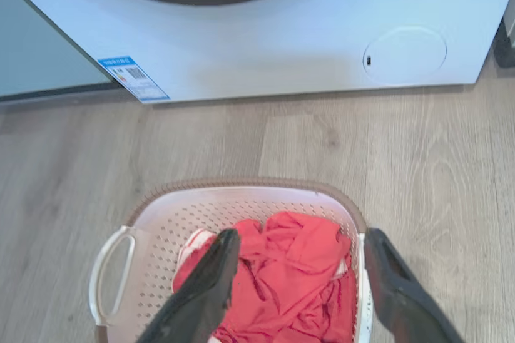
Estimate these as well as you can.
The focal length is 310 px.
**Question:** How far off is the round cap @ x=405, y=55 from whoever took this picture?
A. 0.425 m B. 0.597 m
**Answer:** A

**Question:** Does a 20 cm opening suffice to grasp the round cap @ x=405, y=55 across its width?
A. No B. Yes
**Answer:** B

